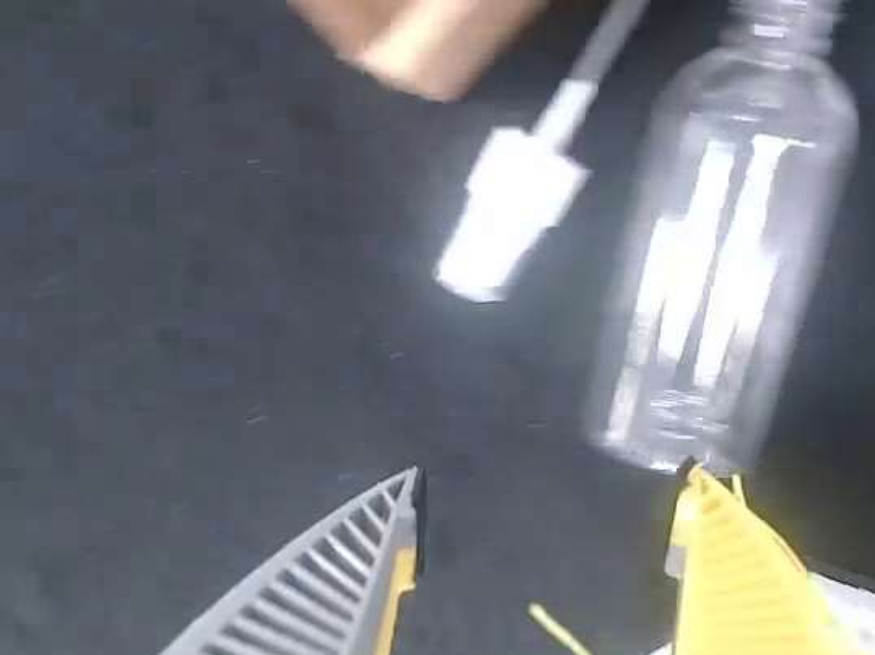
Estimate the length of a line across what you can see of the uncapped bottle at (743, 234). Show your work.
True size ≈ 5.3 cm
Endpoints: (633, 202), (820, 257)
Size in pixels = √((820 − 633)² + (257 − 202)²) = 195 px
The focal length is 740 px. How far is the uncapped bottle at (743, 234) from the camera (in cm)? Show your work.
Depth = focal length × true size / size in pixels = 740 × 5.3 / 195 = 20.1 cm
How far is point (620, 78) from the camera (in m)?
0.201
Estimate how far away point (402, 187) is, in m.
0.217
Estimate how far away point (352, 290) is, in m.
0.226
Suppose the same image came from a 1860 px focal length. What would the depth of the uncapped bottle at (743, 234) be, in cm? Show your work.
Depth = focal length × true size / size in pixels = 1860 × 5.3 / 195 = 50.6 cm
